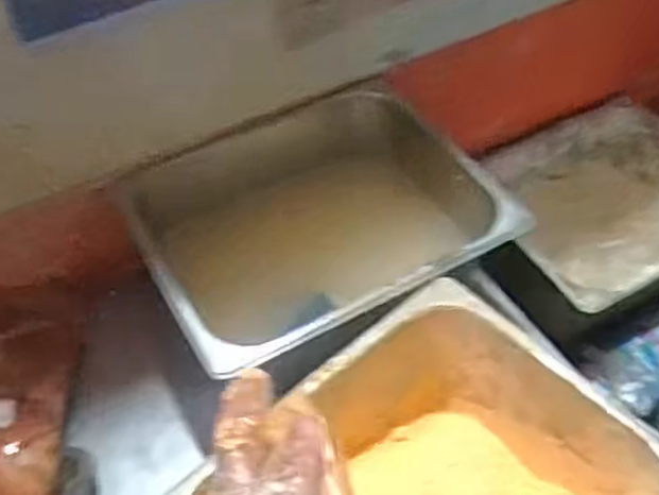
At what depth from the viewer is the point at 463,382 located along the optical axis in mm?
691

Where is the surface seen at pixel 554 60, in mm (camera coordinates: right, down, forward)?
(294, -245, 1006)

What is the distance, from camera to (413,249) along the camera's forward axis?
847 mm

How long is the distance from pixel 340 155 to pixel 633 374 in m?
0.452

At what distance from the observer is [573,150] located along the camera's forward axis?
3.632 feet

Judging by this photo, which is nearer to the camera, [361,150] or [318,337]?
[318,337]

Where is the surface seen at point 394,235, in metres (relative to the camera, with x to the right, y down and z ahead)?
(0.071, -0.013, 0.844)

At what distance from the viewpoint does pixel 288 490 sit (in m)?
0.358

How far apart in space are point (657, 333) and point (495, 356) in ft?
1.392

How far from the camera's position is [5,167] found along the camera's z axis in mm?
670

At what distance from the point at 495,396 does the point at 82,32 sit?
0.470 meters

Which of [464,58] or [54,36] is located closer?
[54,36]

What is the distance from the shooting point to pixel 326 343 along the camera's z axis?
644mm

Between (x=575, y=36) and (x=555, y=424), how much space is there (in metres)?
0.564

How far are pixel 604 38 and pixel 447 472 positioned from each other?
2.152ft

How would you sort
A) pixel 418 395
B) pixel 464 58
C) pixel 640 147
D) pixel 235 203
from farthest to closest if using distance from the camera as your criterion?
pixel 640 147
pixel 464 58
pixel 235 203
pixel 418 395

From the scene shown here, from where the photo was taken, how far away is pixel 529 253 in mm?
927

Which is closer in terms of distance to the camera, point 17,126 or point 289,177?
point 17,126

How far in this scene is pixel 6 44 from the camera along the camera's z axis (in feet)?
2.010

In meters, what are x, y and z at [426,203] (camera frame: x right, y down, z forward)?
(0.105, -0.048, 0.838)

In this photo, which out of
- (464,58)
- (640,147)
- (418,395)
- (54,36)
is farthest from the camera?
(640,147)

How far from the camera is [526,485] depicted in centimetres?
65.5
